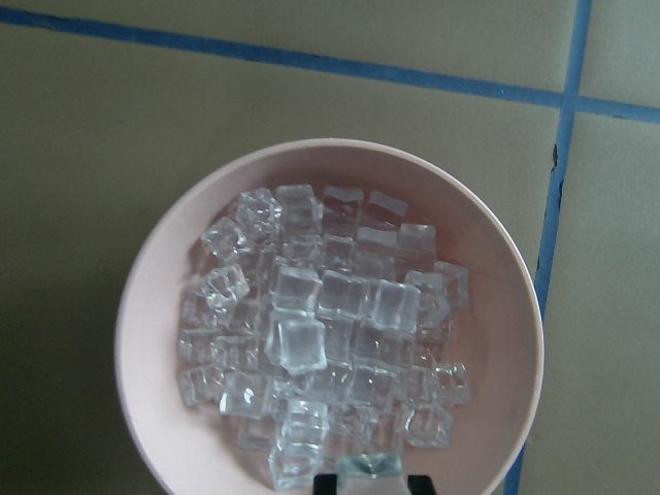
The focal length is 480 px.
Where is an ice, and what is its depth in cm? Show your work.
Position in the image: (301, 335)
Opposite edges: (301, 320), (304, 372)
Size in pixels = sqrt((304 - 301)^2 + (372 - 320)^2) = 52 px
Real size: about 3.0 cm
Depth = focal length * real size / size in pixels = 480 * 3.0 / 52 = 27.7 cm
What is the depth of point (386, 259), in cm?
26.9
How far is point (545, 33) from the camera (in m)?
0.319
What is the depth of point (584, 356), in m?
0.333
